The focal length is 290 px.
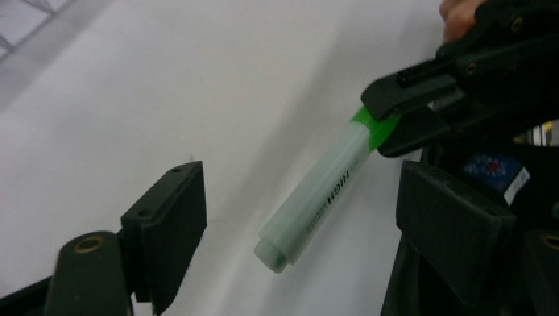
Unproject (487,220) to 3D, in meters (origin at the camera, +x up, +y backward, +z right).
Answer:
(-0.014, -0.066, 0.048)

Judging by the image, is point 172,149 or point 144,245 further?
point 172,149

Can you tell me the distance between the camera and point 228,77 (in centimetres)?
23.2

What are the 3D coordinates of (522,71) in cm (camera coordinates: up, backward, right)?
(4.9, -16.0, 13.7)

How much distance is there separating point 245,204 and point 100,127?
0.114 m

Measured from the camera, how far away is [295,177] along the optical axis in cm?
20.9

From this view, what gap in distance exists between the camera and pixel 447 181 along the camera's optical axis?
8.2cm

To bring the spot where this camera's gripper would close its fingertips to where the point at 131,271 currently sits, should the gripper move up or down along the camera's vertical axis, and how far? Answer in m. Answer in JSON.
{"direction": "down", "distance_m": 0.020}

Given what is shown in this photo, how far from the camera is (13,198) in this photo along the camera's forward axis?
0.558ft

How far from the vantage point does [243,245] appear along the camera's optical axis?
18.4cm

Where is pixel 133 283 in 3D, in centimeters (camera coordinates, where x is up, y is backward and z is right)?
(-3.0, -6.9, -3.5)

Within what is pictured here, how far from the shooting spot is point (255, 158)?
0.685 ft

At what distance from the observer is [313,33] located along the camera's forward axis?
268mm

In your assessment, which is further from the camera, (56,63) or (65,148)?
(56,63)

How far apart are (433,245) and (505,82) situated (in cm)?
13.5

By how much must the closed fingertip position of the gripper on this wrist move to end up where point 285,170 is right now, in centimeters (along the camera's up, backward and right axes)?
(-0.1, -9.6, -0.5)

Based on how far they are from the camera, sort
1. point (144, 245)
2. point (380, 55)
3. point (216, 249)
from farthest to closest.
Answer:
point (380, 55) > point (216, 249) > point (144, 245)

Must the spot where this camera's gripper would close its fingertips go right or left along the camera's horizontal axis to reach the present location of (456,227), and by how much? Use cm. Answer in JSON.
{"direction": "right", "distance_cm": 3.7}

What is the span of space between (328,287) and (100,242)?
153 millimetres

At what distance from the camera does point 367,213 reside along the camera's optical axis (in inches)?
8.20

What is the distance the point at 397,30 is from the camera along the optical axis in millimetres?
292

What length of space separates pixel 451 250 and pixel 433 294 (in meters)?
0.144

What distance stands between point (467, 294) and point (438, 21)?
32.8 cm

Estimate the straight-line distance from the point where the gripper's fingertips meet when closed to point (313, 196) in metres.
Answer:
0.025

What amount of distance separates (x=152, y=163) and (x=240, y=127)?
67mm

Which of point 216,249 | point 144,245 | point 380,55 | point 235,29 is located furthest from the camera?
point 380,55

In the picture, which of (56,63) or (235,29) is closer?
(56,63)
